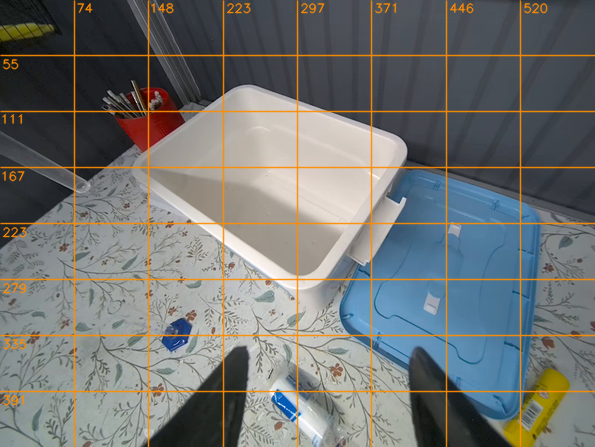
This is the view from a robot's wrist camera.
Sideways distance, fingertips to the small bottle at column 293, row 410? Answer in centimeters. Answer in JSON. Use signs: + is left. {"left_cm": 4}
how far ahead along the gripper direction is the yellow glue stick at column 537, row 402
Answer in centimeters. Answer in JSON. {"value_cm": 10}
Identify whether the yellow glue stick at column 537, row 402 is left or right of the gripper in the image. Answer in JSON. {"value": "right"}
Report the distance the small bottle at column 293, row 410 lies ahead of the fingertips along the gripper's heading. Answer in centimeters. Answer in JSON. {"value_cm": 11}
